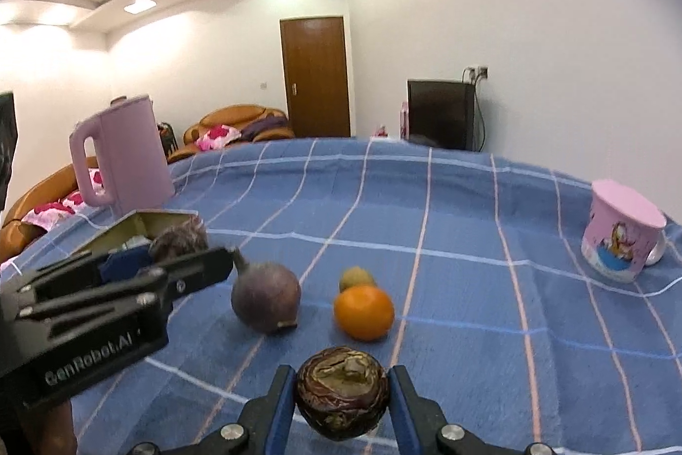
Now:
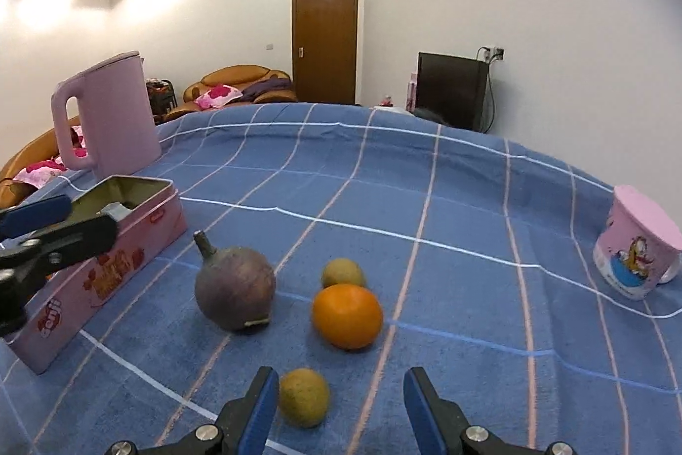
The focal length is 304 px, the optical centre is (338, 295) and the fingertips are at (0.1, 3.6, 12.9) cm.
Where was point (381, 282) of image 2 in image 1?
[390, 286]
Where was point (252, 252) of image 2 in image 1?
[280, 265]
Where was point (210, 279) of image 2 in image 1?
[245, 287]
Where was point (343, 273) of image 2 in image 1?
[358, 278]
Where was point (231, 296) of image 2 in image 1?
[266, 300]
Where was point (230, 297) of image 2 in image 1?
[265, 300]
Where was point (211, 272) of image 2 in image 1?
[246, 281]
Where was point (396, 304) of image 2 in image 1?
[405, 304]
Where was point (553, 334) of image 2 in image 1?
[546, 315]
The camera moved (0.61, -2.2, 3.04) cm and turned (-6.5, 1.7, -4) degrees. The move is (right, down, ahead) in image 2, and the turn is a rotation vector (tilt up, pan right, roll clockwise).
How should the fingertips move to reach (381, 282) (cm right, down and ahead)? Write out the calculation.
Same point in image 1: (390, 286)
Lens distortion: small
Corrected for the turn = (390, 286) rotated by (6.5, -1.7, 4) degrees = (383, 255)
Shift in y = 255 − 282 = -27 px
Pixels from centre = 255 − 295 = -40 px
Depth = (focal length × move down − pixels from centre × move ahead) ÷ shift = (304 × (-2.2) − (-40) × 3.04) ÷ (-27) = (-668.8 − (-121.6)) ÷ (-27) = -547.2 ÷ (-27) = 20.3 cm
Right of the camera = (x − centre x) × depth ÷ focal length = (381 − 338) × 20.3 ÷ 304 = 2.9 cm
Down from the camera = (y − centre y) × depth ÷ focal length = (282 − 295) × 20.3 ÷ 304 = -0.9 cm
Offset = (right, down, depth) − fingertips = (2.9, -0.9, 20.3) − (0.1, 3.6, 12.9) = (2.8, -4.5, 7.4) cm
Would closing now pinch that exact spot? no
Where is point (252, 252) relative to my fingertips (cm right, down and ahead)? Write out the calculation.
Same point in image 1: (280, 265)
Lens distortion: small
Corrected for the turn = (280, 265) rotated by (6.5, -1.7, 4) degrees = (273, 225)
Shift in y = 225 − 252 = -27 px
Pixels from centre = 225 − 295 = -70 px
Depth = (focal length × move down − pixels from centre × move ahead) ÷ shift = (304 × (-2.2) − (-70) × 3.04) ÷ (-27) = (-668.8 − (-212.8)) ÷ (-27) = -456 ÷ (-27) = 16.9 cm
Right of the camera ≈ -5.0 cm
Down from the camera ≈ -2.4 cm
Offset = (right, down, depth) − fingertips = (-5.0, -2.4, 16.9) − (0.1, 3.6, 12.9) = (-5.1, -6.0, 4.0) cm
Would closing now pinch that exact spot? no
